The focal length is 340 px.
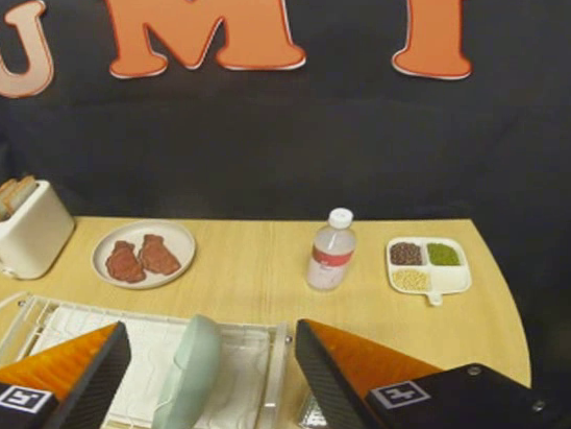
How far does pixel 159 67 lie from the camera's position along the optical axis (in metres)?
0.514

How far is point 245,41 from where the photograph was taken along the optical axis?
48.4 cm

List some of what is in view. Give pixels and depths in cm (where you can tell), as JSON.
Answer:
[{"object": "plate", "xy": [187, 377]}, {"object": "dish rack", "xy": [256, 406], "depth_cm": 38.3}]

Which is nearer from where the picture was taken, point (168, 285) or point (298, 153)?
point (168, 285)

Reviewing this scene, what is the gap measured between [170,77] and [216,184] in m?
0.268

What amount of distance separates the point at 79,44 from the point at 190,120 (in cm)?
27.6

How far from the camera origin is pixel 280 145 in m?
0.627

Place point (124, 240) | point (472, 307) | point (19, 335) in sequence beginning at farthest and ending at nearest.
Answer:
1. point (124, 240)
2. point (472, 307)
3. point (19, 335)

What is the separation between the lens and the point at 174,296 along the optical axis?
1.746 ft

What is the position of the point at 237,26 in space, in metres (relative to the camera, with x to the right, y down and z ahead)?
(-0.058, -0.341, 0.464)

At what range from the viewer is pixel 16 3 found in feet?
1.228

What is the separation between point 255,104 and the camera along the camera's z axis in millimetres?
569

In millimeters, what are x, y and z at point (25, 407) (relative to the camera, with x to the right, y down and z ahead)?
(-65, 62, 57)

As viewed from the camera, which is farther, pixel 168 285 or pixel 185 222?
pixel 185 222

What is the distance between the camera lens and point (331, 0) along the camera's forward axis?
0.429 m

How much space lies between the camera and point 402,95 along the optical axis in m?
0.544

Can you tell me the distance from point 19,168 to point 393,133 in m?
0.899

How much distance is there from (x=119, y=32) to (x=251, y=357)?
2.086 ft
